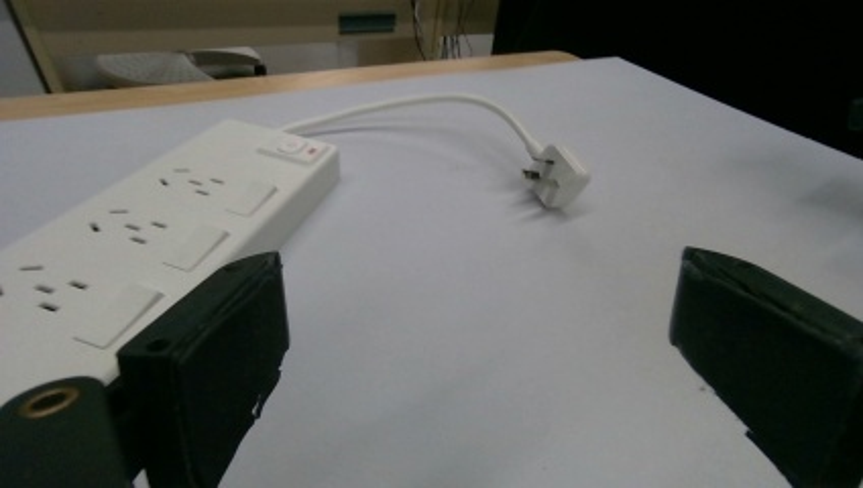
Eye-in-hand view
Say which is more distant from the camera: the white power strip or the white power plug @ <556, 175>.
the white power plug
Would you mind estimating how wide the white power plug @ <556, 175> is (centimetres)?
approx. 3.4 cm
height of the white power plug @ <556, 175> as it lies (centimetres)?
approx. 3.8 cm
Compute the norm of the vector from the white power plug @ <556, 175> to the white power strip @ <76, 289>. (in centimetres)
approx. 26.6 cm
